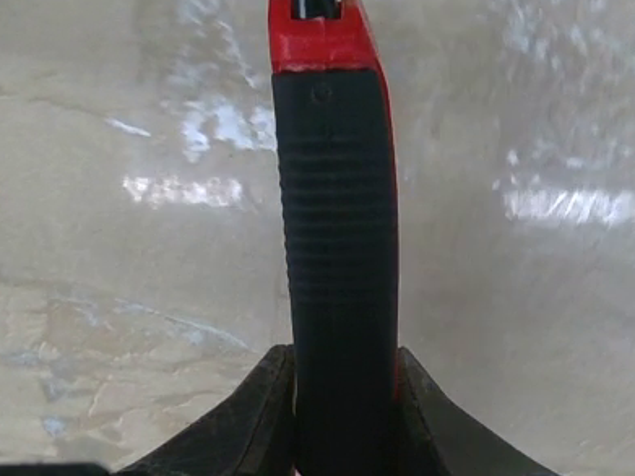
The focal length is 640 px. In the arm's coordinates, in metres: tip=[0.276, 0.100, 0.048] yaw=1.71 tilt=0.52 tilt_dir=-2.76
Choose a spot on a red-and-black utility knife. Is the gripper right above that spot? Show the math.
Red-and-black utility knife: at (338, 176)
Where the gripper would land: (343, 361)
Offset right in the image: about 0.004 m
Offset up in the image: about 0.050 m
Image right, in the arm's axes = (cos(yaw), sin(yaw)) = (cos(1.71), sin(1.71)) = (-0.139, 0.990)
Image up, in the arm's axes = (-sin(yaw), cos(yaw)) = (-0.990, -0.139)
Move = offset right * image right + offset up * image up = 0.004 * (-0.139, 0.990) + 0.050 * (-0.990, -0.139) = (-0.050, -0.003) m
New position = tip + move = (0.276, 0.100) + (-0.050, -0.003) = (0.226, 0.097) m
Length of the move = sqrt((-0.050)^2 + (-0.003)^2) = 0.050 m
Lined up (within 0.02 m)? 0.050 >= 0.02, so no
